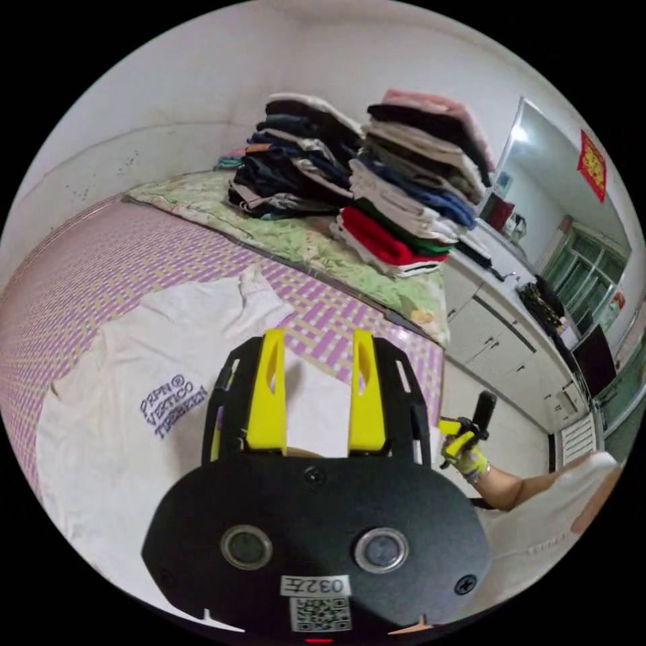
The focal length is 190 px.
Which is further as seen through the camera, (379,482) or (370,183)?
(370,183)

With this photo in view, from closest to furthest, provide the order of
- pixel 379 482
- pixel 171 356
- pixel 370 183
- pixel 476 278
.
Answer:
pixel 379 482
pixel 171 356
pixel 370 183
pixel 476 278

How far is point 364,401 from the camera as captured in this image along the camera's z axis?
76mm

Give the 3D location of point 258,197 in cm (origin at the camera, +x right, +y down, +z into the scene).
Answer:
(-19.9, -39.6, 46.1)

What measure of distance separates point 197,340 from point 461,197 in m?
0.611

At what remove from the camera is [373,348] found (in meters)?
0.103

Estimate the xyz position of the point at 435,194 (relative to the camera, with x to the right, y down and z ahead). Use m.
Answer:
(0.218, -0.268, 0.278)

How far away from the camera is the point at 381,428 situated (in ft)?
0.216

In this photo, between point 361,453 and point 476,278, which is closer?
point 361,453

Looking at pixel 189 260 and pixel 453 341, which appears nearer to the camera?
pixel 189 260

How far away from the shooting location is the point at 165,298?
29.3 centimetres

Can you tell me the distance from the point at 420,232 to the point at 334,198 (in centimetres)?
43.2

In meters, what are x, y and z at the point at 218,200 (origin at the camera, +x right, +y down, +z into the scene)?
(-0.429, -0.521, 0.577)

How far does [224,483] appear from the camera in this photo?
0.133 ft

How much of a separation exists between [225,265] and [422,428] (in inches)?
18.67

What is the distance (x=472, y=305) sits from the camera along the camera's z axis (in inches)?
42.70

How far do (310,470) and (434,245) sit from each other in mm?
531

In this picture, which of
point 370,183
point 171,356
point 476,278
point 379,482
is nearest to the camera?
point 379,482

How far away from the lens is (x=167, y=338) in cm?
24.4

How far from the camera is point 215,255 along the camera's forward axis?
16.32 inches

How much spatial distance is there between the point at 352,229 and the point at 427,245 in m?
0.193

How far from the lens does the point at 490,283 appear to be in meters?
0.930

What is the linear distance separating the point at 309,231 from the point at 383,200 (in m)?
0.217
